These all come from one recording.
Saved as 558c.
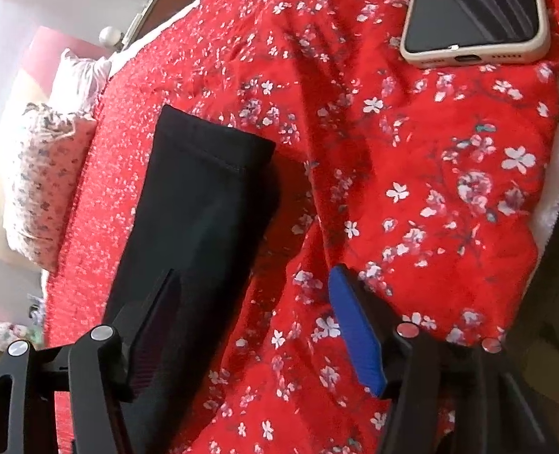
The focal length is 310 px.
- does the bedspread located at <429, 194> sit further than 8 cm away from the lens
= yes
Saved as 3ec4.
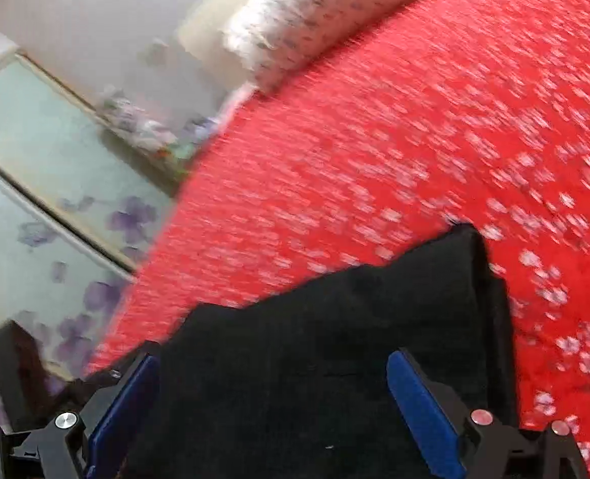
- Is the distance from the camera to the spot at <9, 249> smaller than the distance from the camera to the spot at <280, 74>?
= no
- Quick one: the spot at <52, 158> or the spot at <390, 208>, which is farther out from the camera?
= spot at <52, 158>
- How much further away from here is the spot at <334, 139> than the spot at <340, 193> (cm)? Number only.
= 10.9
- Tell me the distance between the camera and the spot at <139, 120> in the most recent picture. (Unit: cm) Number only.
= 184.2
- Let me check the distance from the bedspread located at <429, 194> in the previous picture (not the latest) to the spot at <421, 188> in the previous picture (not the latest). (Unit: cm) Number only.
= 0.4
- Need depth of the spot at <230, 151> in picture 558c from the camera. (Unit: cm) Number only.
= 15.5
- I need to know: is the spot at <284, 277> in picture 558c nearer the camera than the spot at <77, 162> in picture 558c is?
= yes
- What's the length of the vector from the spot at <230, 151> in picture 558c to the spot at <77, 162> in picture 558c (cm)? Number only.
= 112.7
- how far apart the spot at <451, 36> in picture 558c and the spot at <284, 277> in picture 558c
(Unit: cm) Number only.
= 13.7
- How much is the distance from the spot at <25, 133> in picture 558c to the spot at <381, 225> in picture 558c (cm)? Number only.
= 132.4
